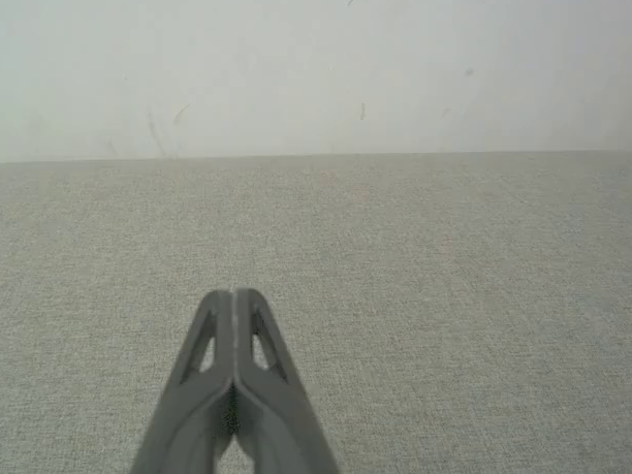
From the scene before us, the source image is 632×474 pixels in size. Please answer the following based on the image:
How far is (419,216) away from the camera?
383mm

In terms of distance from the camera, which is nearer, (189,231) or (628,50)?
(189,231)

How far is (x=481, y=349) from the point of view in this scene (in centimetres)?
27.7

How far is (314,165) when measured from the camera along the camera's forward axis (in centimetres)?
46.2

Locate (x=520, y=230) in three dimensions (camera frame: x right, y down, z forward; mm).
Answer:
(139, -4, 369)

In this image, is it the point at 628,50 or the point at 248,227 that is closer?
the point at 248,227

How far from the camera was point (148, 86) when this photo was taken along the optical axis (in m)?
0.583

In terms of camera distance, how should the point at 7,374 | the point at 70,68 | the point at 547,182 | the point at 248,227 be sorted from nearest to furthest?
the point at 7,374, the point at 248,227, the point at 547,182, the point at 70,68

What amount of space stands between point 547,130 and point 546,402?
0.539 m

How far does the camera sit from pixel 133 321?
27.8 cm

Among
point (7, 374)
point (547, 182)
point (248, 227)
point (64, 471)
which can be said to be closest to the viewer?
point (64, 471)

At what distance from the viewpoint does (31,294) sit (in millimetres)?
290

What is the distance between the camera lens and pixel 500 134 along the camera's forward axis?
699 mm

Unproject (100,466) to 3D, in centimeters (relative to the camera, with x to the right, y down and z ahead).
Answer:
(-9.5, 10.2, 21.3)

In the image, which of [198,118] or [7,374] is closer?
[7,374]

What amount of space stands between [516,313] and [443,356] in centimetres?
5.8

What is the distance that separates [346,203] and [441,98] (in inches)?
12.67

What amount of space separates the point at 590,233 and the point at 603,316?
3.41 inches

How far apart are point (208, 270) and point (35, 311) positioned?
105 mm

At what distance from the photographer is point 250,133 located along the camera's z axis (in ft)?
2.105

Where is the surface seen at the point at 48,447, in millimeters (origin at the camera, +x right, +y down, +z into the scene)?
(-121, 96, 216)

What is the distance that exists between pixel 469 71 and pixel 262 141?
26.6 cm

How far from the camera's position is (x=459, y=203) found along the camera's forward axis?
401 millimetres
